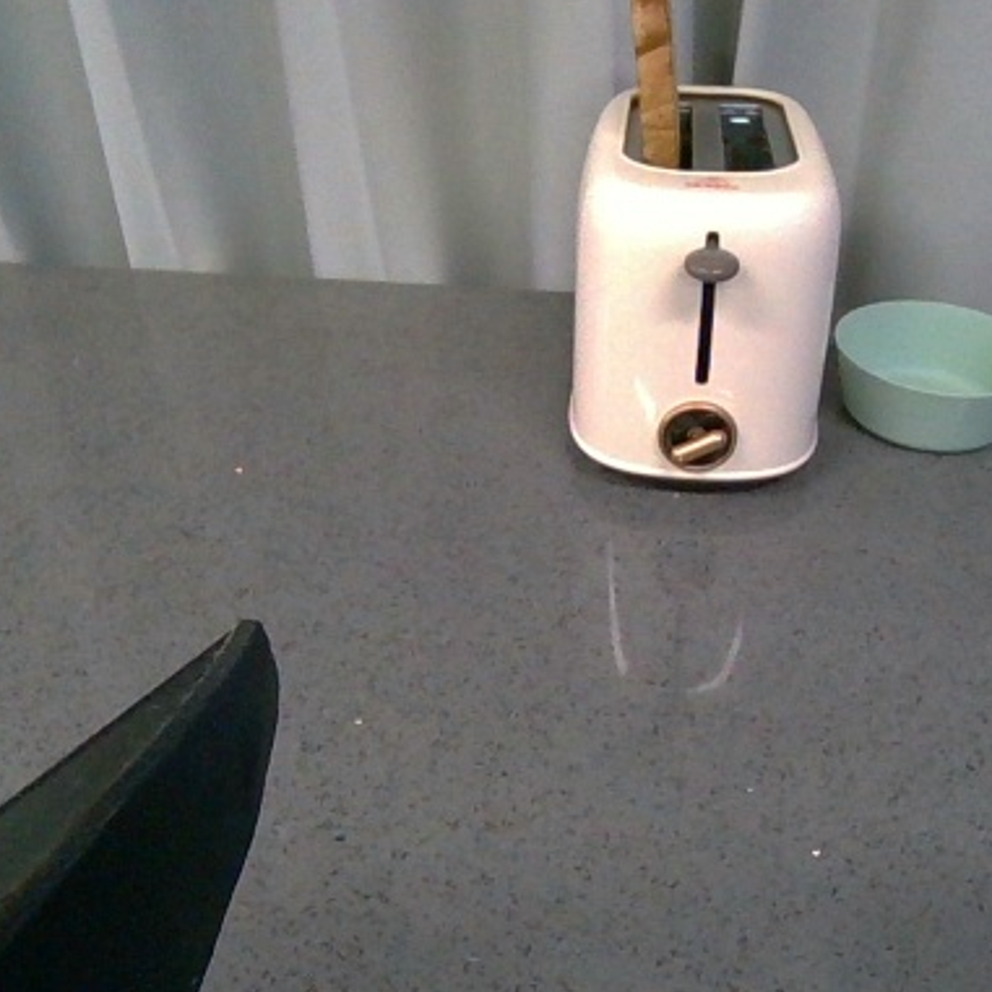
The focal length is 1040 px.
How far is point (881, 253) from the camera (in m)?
0.750
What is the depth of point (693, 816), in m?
0.379
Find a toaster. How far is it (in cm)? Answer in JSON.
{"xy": [706, 256], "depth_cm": 45.7}
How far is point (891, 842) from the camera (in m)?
0.371
